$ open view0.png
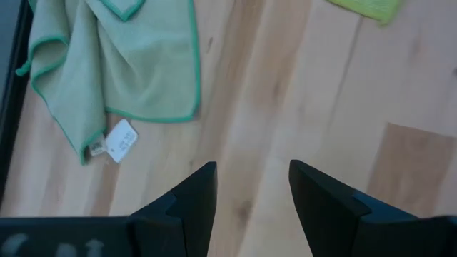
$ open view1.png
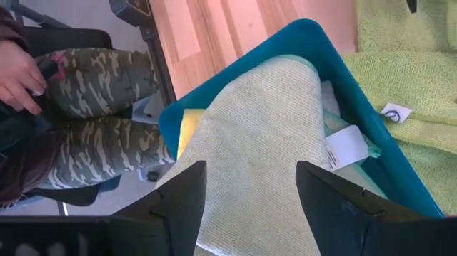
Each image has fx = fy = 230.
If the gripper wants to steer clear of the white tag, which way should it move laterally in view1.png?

Left

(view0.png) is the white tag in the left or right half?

Left

